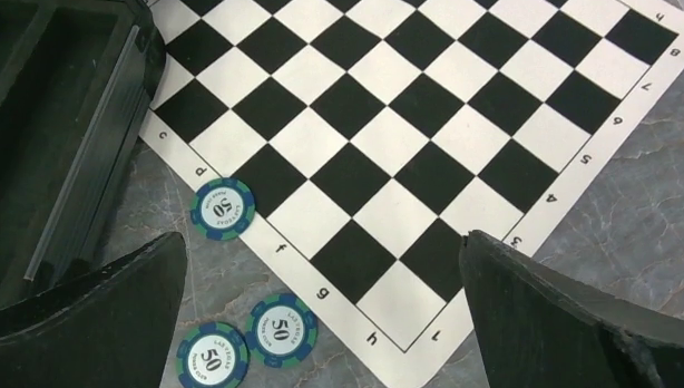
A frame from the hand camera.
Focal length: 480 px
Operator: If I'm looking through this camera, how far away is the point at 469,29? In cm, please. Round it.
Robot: Around 34 cm.
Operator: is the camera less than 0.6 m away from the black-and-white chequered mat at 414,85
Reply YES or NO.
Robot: YES.
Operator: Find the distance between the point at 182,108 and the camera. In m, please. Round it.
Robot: Around 0.32 m.
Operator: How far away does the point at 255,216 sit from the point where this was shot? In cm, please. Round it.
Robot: Around 29 cm.
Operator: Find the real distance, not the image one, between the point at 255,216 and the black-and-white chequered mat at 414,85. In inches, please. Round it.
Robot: Around 5 in.
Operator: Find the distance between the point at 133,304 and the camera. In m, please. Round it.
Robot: Around 0.11 m.
